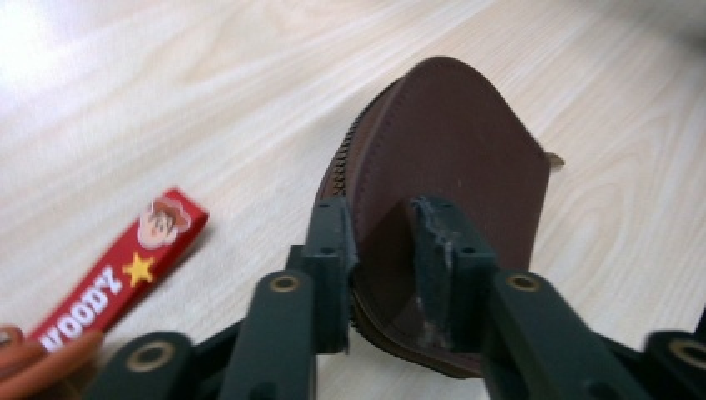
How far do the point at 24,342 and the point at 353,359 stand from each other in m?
0.097

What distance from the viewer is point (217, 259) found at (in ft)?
0.448

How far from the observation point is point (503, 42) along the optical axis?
219mm

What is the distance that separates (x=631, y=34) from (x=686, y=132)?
0.081m

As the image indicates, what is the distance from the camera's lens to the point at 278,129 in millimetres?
165

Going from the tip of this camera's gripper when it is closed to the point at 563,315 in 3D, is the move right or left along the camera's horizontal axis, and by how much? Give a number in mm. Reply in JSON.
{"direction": "right", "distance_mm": 26}

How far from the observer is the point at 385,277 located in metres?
0.100

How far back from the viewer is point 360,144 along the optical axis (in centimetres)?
11.9

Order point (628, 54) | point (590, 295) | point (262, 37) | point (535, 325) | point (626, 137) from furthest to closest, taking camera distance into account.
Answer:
1. point (628, 54)
2. point (626, 137)
3. point (262, 37)
4. point (590, 295)
5. point (535, 325)

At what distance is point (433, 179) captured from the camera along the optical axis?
131 millimetres

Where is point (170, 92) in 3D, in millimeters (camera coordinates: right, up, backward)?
(-82, 49, -162)

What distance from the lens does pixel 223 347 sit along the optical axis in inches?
2.59

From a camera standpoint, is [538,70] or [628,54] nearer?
[538,70]

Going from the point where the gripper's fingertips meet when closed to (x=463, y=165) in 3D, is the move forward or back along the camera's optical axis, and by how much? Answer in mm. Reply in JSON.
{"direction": "forward", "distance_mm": 34}

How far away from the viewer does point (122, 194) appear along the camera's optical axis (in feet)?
0.458

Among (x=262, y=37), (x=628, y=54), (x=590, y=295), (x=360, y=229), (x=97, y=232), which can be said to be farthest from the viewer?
(x=628, y=54)

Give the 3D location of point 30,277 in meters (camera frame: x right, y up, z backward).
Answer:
(-0.110, -0.026, -0.122)

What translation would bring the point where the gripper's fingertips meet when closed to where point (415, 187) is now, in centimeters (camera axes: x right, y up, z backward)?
(1.2, 1.2, -1.0)

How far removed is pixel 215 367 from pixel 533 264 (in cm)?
14.3

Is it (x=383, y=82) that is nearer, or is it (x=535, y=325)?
(x=535, y=325)

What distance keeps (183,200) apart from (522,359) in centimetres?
11.7

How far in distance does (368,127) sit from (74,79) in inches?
5.26

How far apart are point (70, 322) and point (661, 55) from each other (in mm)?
355

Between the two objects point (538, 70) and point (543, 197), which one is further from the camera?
point (538, 70)

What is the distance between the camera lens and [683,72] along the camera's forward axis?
0.242 meters

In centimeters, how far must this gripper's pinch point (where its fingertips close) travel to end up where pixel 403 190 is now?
1.3

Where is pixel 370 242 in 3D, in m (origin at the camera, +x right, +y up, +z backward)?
(0.005, -0.012, -0.101)
